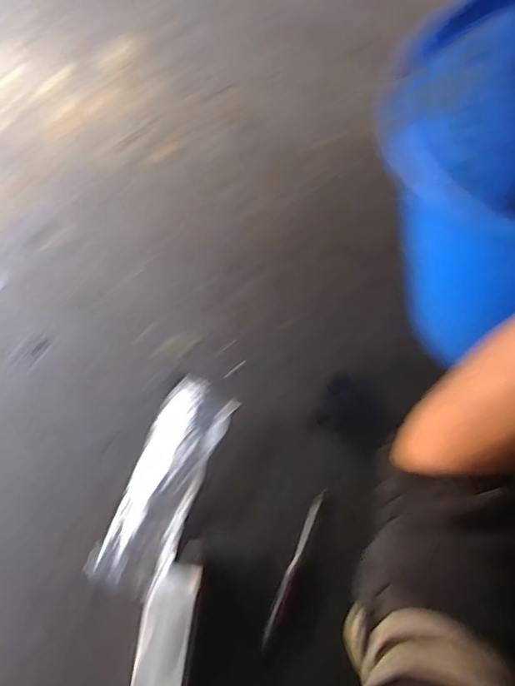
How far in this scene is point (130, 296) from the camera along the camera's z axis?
0.90 metres

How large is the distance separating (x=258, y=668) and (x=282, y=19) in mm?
1725

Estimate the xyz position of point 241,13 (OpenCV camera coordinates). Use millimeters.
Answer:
(-54, -1088, 1595)

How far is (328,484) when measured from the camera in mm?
770

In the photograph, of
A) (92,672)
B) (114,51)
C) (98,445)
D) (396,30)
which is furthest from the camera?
(396,30)

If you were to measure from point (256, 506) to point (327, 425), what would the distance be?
17.1 cm

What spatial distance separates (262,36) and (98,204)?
0.99 metres

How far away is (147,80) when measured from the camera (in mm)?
1080

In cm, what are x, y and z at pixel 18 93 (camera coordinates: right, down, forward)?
(-52.5, -54.8, 106.2)

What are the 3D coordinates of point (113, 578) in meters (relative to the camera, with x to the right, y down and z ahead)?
(-0.209, 0.342, 0.703)

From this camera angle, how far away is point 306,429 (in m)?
0.79

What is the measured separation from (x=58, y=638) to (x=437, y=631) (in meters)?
0.67

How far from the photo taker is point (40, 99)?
3.487ft

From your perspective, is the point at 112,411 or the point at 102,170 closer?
the point at 112,411

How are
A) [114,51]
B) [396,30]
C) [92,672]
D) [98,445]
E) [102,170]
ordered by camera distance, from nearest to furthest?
[92,672]
[98,445]
[102,170]
[114,51]
[396,30]

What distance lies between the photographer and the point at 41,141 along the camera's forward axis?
1.04m

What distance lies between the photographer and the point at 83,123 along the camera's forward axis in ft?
3.47

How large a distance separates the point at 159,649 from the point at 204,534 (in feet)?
0.51

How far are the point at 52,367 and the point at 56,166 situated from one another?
458 mm

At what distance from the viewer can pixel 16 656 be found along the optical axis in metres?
0.69

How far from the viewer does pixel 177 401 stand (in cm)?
79.6

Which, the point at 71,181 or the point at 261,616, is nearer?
the point at 261,616
